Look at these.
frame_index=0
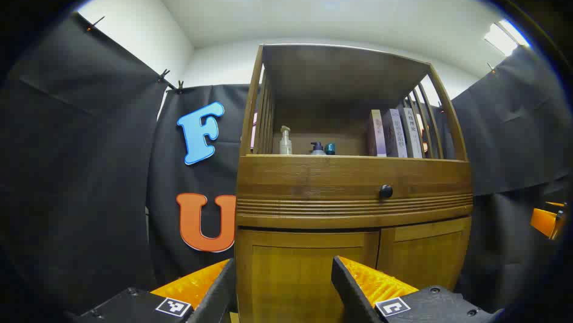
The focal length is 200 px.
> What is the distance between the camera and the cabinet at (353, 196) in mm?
From the viewpoint of this photo, the cabinet at (353, 196) is 317 millimetres away.
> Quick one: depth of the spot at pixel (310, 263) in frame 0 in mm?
The spot at pixel (310, 263) in frame 0 sits 295 millimetres from the camera.
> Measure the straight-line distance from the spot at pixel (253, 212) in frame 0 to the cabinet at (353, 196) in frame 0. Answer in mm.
The segment joining the spot at pixel (253, 212) in frame 0 and the cabinet at (353, 196) in frame 0 has a length of 174 millimetres.
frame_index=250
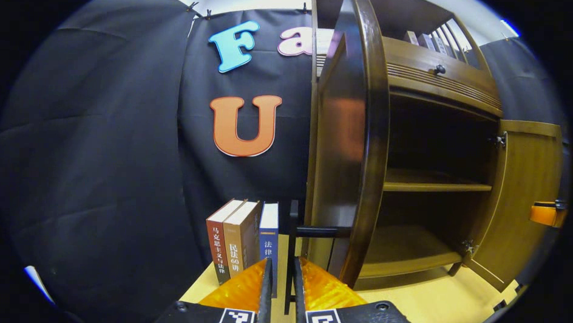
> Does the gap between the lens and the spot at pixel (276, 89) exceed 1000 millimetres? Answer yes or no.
no
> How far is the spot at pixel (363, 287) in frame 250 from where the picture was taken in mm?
The z-distance from the camera to the spot at pixel (363, 287) in frame 250 is 432 millimetres.
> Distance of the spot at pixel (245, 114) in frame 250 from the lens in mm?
The spot at pixel (245, 114) in frame 250 is at a depth of 771 millimetres.
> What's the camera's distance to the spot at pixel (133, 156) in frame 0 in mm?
The estimated depth of the spot at pixel (133, 156) in frame 0 from the camera is 628 millimetres.
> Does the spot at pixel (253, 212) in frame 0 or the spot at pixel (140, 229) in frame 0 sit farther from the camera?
Of the spot at pixel (253, 212) in frame 0 and the spot at pixel (140, 229) in frame 0, the one farther from the camera is the spot at pixel (140, 229) in frame 0.
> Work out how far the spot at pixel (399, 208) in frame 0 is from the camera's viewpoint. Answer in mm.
The distance from the camera to the spot at pixel (399, 208) in frame 0 is 306 millimetres.
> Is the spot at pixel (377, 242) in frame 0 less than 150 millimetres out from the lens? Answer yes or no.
no
